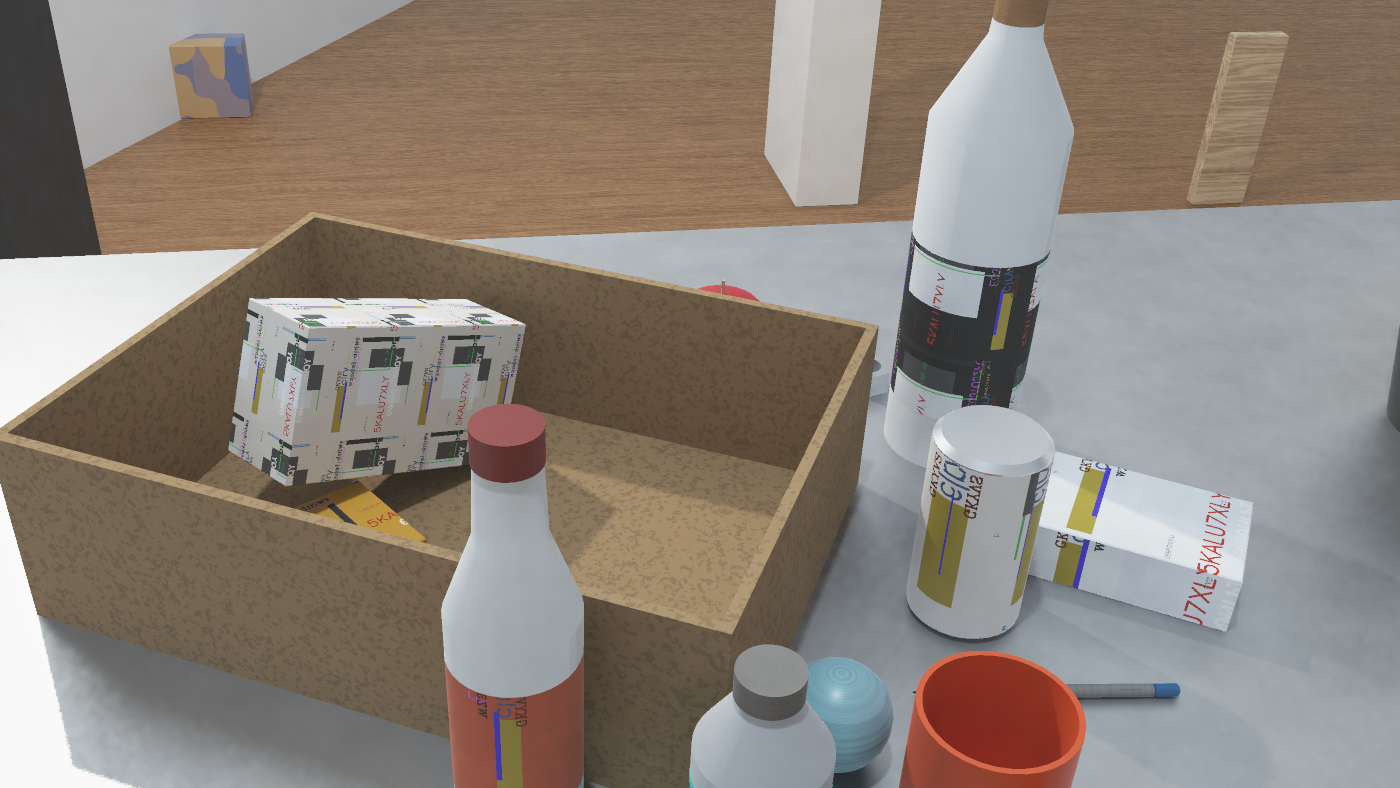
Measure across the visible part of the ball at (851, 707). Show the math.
Physical size ≈ 5.2 cm
Endpoints: (832, 657), (872, 760)
Size in pixels = sqrt((872 - 832)^2 + (760 - 657)^2) = 110 px
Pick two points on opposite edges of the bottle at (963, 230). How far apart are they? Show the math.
Physical size ≈ 8.6 cm
Endpoints: (913, 223), (1051, 243)
Size in pixels = sqrt((1051 - 913)^2 + (243 - 223)^2) = 139 px
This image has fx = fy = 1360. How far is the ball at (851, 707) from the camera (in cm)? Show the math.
Distance from the camera = focal length * physical size / size in pixels = 1360 * 5.2 / 110 = 64.3 cm
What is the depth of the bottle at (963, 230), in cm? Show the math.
Distance from the camera = focal length * physical size / size in pixels = 1360 * 8.6 / 139 = 84.1 cm
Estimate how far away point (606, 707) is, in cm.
64.3
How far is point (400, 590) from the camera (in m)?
0.649
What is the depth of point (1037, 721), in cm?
65.7
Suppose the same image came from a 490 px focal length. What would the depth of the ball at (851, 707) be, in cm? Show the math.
Distance from the camera = focal length * physical size / size in pixels = 490 * 5.2 / 110 = 23.2 cm
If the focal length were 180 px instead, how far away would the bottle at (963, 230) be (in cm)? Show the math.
Distance from the camera = focal length * physical size / size in pixels = 180 * 8.6 / 139 = 11.1 cm
